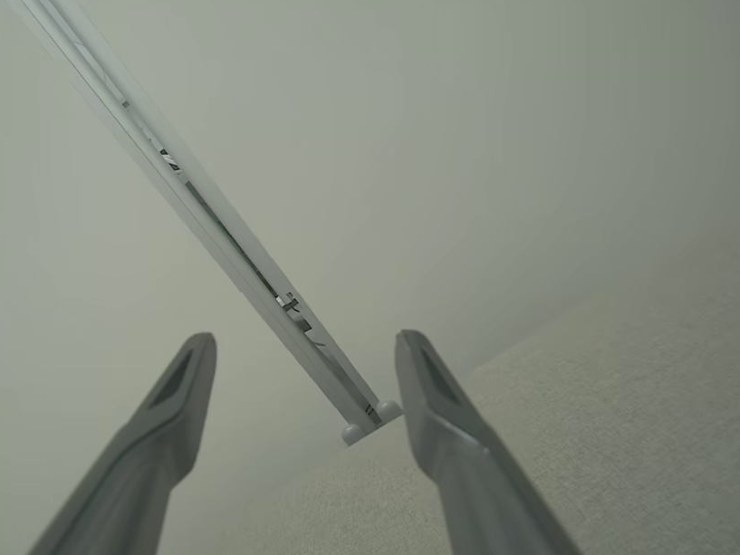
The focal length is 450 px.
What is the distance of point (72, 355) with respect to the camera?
2.243 feet

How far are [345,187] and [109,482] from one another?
2.045 ft

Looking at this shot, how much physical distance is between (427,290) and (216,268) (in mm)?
331

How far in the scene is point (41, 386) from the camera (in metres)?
0.690

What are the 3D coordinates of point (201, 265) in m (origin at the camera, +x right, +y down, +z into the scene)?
(-0.265, -0.018, 0.672)

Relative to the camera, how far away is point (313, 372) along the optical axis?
2.408 ft

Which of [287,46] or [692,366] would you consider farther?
[287,46]

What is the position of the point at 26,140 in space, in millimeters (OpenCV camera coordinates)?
(-512, -206, 587)

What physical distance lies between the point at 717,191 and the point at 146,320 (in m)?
0.866

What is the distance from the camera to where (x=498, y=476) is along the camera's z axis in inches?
2.82

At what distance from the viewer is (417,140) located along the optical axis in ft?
2.126

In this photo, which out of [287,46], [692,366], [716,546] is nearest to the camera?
[716,546]

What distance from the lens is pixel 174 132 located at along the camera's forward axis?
2.037ft

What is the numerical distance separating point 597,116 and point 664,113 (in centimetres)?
8.7

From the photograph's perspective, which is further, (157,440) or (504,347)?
(504,347)

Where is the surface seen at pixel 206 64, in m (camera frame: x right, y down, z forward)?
(-0.233, -0.305, 0.601)

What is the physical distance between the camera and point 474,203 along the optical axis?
0.676 meters

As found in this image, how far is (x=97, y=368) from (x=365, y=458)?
51.6 cm

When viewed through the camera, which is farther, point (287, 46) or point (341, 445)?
point (341, 445)

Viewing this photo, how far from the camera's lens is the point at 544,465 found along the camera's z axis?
31.5 cm

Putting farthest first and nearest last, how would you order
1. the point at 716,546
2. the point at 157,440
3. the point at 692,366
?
the point at 692,366, the point at 716,546, the point at 157,440

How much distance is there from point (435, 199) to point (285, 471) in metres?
0.527

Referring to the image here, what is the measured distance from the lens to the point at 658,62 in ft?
2.067
